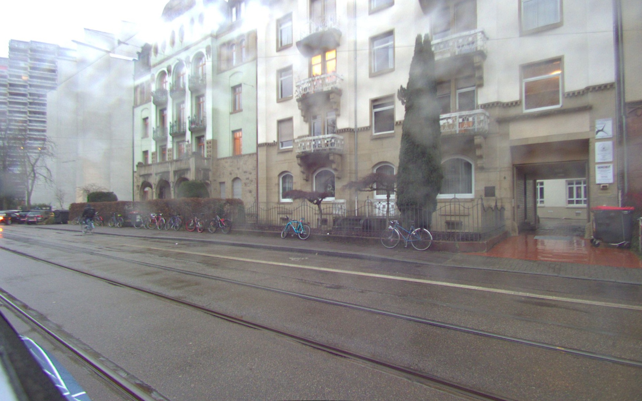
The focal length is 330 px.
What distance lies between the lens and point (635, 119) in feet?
40.3

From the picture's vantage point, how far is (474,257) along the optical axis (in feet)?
32.1

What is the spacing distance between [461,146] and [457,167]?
46.2 inches

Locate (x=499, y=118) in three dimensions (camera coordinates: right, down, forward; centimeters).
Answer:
(811, -350, 1477)

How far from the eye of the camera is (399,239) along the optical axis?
11343 millimetres

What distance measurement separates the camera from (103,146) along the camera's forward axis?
153 ft

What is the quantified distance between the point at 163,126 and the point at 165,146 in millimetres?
2314

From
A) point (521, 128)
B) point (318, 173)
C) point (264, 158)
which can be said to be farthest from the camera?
point (264, 158)

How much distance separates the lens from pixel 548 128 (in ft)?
45.0

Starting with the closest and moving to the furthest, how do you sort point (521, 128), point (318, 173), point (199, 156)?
point (521, 128) < point (318, 173) < point (199, 156)

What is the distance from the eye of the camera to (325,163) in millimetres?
20427

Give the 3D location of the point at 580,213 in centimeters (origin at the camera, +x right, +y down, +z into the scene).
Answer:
(2494, 132, 3145)

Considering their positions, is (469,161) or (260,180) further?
(260,180)

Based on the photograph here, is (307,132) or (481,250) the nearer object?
(481,250)

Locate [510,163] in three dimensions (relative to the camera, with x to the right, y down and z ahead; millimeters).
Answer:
(8466, -1499, 14493)

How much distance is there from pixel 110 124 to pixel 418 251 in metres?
50.1

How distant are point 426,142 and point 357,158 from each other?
8106mm

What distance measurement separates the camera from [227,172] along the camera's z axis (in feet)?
87.4

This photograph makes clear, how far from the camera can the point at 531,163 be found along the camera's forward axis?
48.4 ft

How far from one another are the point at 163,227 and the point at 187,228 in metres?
2.71

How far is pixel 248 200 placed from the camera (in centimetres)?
2512

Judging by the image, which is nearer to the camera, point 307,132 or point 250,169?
point 307,132

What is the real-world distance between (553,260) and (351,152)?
40.1ft
